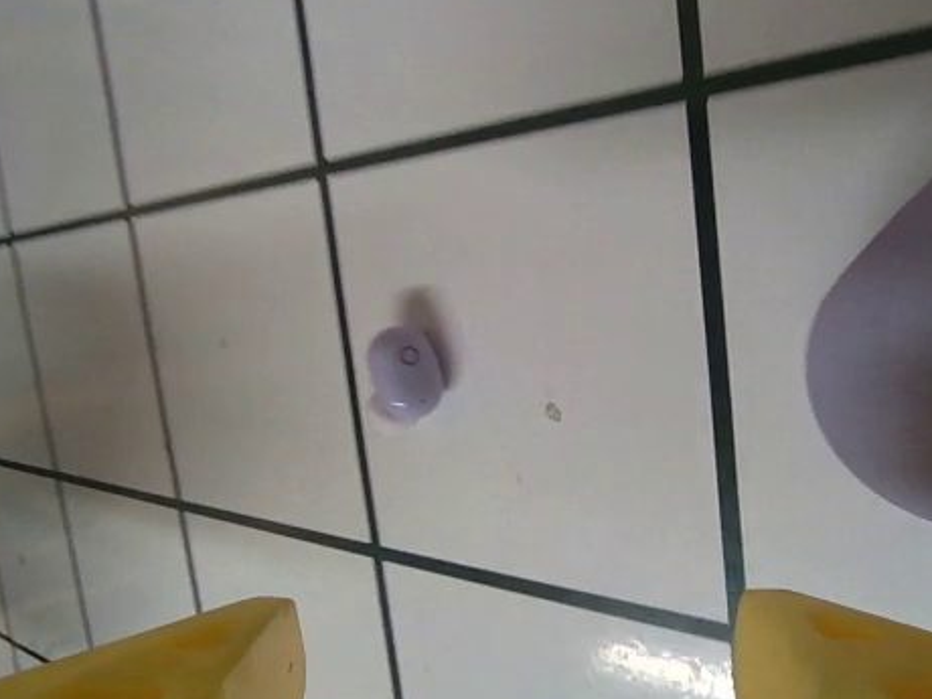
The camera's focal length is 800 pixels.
From the hand's current position, the lilac earbud at pixel (404, 361) is to the left.
Projected onto the approach axis, the distance from the fingertips to the lilac earbud at pixel (404, 361) comes to 3 inches.
